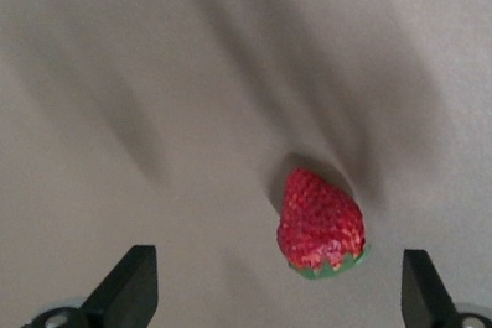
Prompt: How wide is the red strawberry at pixel (321,225), for grasping purposes? In centimeters, please. Answer in JSON.
Response: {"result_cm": 2.9}

